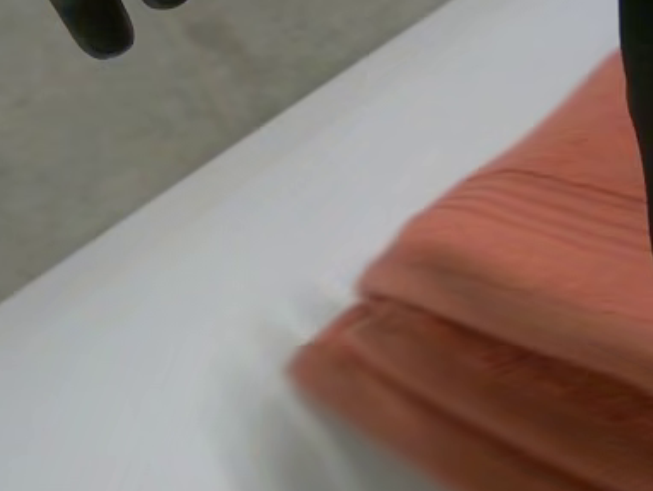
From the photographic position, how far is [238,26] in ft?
2.245

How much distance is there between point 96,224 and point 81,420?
35.4cm

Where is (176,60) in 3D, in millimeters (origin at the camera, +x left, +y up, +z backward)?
(148, 184, -669)

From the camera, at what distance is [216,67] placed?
68.5 cm

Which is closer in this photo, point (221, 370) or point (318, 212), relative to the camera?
point (221, 370)

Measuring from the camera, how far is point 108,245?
62.7cm

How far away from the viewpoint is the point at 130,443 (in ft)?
1.011

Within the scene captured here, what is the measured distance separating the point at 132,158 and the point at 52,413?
0.348 m

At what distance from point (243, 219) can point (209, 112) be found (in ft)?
0.799

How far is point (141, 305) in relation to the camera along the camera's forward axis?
1.470 feet

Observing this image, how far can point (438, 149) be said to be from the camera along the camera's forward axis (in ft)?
1.351

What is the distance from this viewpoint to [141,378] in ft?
1.170

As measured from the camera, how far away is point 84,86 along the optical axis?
0.643m

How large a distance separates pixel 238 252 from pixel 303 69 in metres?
0.346

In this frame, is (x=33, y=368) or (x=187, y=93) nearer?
(x=33, y=368)

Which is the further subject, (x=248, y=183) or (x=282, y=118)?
(x=282, y=118)

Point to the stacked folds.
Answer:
(575, 372)

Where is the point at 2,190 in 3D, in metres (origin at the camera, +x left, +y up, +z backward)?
(0.298, 0.051, -0.636)
